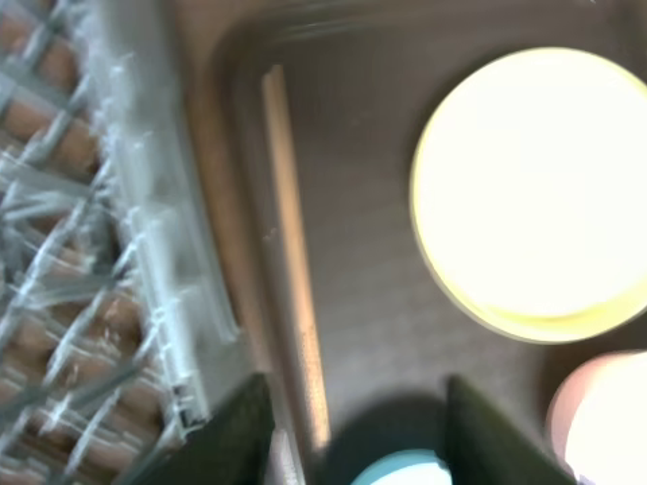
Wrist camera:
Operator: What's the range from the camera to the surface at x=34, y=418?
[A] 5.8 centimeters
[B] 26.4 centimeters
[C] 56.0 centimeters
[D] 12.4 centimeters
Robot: [B]
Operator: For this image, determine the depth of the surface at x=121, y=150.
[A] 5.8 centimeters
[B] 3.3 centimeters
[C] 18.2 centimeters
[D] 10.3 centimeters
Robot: [C]
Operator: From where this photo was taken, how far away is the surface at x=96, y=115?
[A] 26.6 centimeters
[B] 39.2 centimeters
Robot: [A]
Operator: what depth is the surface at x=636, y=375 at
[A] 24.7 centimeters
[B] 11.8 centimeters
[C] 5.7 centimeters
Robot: [A]
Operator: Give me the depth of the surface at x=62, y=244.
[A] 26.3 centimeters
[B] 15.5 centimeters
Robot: [A]
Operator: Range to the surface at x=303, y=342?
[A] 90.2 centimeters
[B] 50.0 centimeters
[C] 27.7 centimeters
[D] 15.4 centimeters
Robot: [C]
